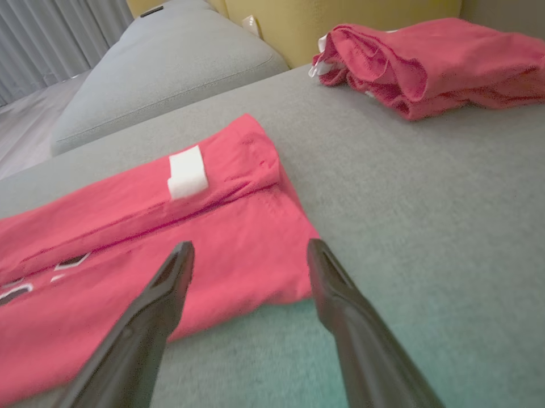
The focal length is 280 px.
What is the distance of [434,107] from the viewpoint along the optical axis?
0.215 metres

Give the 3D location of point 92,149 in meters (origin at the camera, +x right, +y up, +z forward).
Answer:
(-0.219, 0.068, 0.326)

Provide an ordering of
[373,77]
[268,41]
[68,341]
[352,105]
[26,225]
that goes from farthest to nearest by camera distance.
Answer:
[268,41] → [352,105] → [373,77] → [26,225] → [68,341]

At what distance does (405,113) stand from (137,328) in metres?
0.231

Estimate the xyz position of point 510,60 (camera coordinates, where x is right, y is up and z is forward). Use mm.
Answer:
(155, 94, 196)

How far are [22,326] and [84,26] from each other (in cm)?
391.8

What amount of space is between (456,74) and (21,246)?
314 millimetres

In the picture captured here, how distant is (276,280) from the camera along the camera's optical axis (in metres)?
0.138

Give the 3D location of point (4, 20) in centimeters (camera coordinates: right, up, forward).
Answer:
(-277.9, 193.1, 265.9)

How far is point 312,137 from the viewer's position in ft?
0.772

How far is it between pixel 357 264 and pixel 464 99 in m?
0.156

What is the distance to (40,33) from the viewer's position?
110.95 inches

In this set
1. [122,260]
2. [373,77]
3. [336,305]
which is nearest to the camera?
[336,305]

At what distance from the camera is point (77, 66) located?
310.0cm

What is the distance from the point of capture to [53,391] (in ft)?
0.376

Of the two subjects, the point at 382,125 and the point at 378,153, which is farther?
the point at 382,125

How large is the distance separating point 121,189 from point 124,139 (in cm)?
15.3

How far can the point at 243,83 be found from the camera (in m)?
0.585

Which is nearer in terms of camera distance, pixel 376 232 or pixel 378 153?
pixel 376 232

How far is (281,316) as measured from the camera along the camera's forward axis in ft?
0.442

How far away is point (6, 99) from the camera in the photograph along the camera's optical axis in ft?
9.991

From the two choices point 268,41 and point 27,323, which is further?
point 268,41

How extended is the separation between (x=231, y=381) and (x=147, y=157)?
8.65 inches
